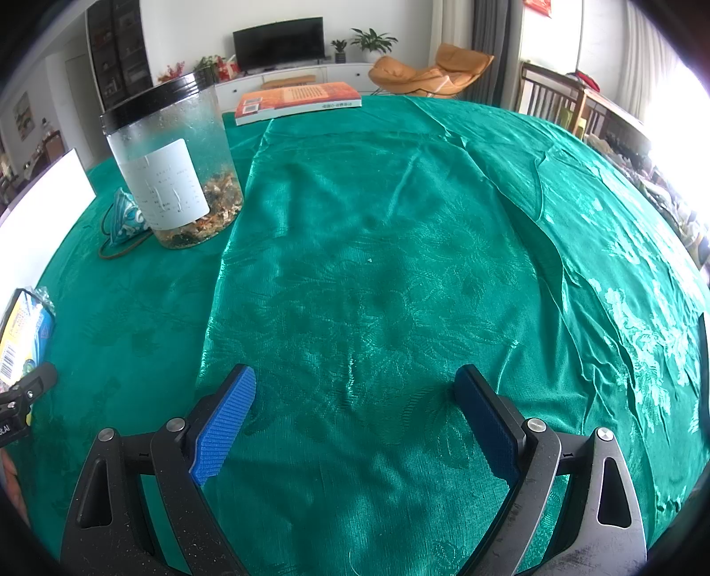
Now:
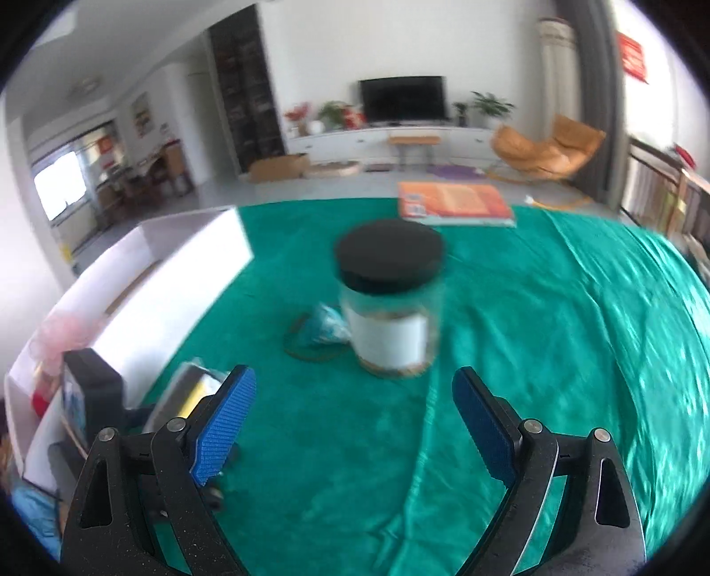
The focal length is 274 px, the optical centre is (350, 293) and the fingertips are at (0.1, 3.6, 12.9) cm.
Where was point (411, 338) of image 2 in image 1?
[174, 169]
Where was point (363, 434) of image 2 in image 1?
[151, 315]
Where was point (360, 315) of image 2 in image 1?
[124, 161]
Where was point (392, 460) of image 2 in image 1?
[178, 338]
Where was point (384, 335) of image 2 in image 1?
[149, 177]
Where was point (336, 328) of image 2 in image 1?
[135, 213]
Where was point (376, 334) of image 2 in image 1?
[143, 180]
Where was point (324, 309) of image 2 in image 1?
[123, 194]
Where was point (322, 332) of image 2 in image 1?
[125, 220]
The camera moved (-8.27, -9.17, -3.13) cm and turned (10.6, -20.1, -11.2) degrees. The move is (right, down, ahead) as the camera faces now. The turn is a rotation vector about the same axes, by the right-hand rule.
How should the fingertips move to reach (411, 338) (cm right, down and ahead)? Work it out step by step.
Match in image 1: (174, 169)
Lens distortion: too large to triangulate
Depth by eye ≈ 19.9 cm
Right of the camera = (x − centre x) × depth / focal length = (411 − 350) × 19.9 / 274 = 4.4 cm
Down from the camera = (y − centre y) × depth / focal length = (338 − 293) × 19.9 / 274 = 3.3 cm
From the fingertips = (right, down, depth) − fingertips = (4.4, 3.3, 19.9) − (0.1, 3.6, 12.9) = (4.3, -0.3, 7.0) cm
Is that point where the fingertips would close? no
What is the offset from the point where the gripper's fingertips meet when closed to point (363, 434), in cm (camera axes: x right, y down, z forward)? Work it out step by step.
Match in image 1: (151, 315)
Lens distortion: too large to triangulate
Depth by eye ≈ 19.9 cm
Right of the camera ≈ 1.0 cm
Down from the camera ≈ 11.4 cm
From the fingertips = (right, down, depth) − fingertips = (1.0, 11.4, 19.9) − (0.1, 3.6, 12.9) = (0.9, 7.8, 7.0) cm
Is that point where the fingertips would close? no
